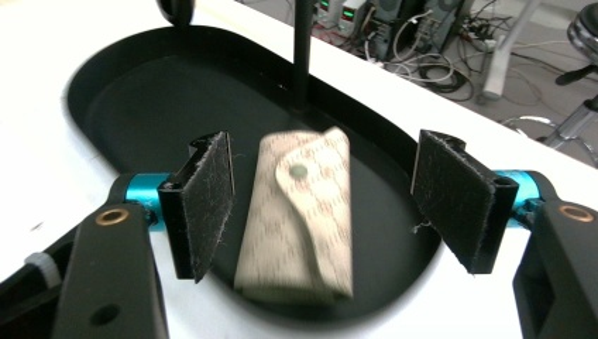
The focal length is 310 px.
Please report the distance between the lens and point (452, 41). No need to be exact.

It's about 58 in away.

What's the straight distance from point (388, 286) over to point (185, 192)? No need to be exact.

~6 in

From where this photo was taken, how far away is point (435, 37)? No need to be exact.

It's 54 in away.

From the camera, how far is point (388, 286)? No need to be exact.

About 7 in from the camera.

